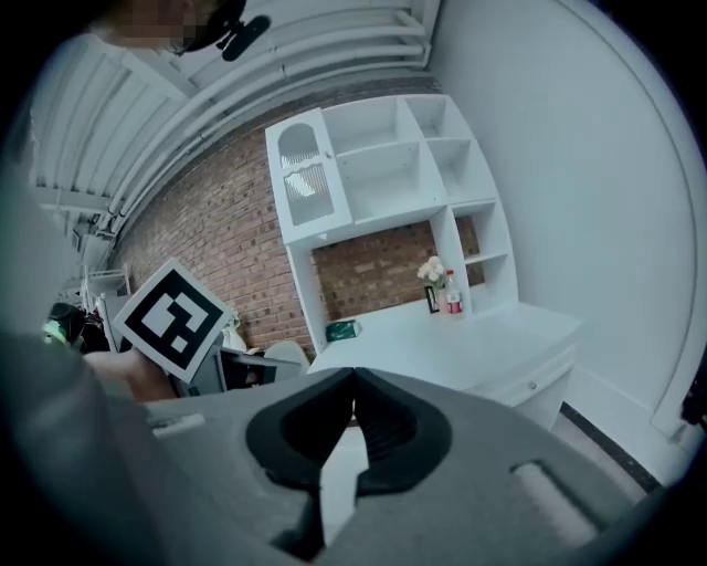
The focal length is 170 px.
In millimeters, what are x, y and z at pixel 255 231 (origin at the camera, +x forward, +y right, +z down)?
(1017, -668, -340)

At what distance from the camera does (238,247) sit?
40.74 inches

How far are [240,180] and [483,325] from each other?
171.9cm

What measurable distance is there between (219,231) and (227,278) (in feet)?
1.198

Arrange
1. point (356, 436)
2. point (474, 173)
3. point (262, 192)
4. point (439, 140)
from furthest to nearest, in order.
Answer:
point (262, 192)
point (474, 173)
point (439, 140)
point (356, 436)

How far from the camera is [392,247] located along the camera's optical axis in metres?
0.965

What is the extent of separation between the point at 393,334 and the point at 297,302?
63.1 centimetres

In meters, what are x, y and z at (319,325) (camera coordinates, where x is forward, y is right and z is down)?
(0.819, -0.171, 0.225)

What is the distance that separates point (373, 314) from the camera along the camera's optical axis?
36.45 inches

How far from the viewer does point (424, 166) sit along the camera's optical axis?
664 mm

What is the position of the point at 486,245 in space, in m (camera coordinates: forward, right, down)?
(0.767, 0.738, -0.196)

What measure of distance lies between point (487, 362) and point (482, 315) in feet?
1.170

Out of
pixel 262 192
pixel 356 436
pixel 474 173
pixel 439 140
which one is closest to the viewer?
pixel 356 436

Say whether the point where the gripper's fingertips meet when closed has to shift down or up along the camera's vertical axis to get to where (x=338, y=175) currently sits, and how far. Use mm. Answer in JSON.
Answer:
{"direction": "up", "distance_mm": 500}

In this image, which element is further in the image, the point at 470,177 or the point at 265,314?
the point at 265,314

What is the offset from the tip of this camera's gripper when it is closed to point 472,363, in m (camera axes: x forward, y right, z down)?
(0.286, 0.351, 0.184)

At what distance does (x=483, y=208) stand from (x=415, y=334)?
28.53 inches

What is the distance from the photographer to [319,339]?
2.532 ft

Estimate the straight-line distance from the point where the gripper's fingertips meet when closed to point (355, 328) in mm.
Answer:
766

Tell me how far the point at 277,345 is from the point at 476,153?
1.565 m

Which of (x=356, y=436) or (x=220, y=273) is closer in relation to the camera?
(x=356, y=436)

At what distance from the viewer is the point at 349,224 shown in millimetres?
655

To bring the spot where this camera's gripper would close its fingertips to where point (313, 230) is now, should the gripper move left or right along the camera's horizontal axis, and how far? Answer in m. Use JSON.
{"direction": "left", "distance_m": 0.160}

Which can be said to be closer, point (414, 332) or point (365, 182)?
point (414, 332)

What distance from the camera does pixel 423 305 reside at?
2.959 feet

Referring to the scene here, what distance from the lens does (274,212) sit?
39.25 inches

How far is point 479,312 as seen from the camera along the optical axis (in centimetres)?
68.3
